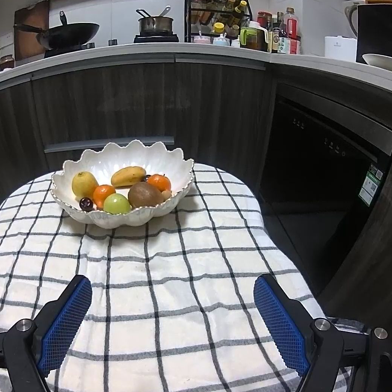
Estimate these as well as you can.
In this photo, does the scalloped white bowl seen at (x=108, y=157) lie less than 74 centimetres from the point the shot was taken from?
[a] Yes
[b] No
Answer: [a]
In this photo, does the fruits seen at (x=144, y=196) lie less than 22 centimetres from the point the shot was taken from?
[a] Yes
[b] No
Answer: [b]
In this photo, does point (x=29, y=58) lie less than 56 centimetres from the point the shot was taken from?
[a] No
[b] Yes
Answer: [a]
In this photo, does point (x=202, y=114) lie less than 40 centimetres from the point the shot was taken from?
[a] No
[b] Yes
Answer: [a]
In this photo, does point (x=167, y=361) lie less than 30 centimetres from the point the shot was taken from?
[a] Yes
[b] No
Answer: [a]
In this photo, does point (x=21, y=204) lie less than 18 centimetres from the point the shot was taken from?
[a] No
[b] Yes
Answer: [a]
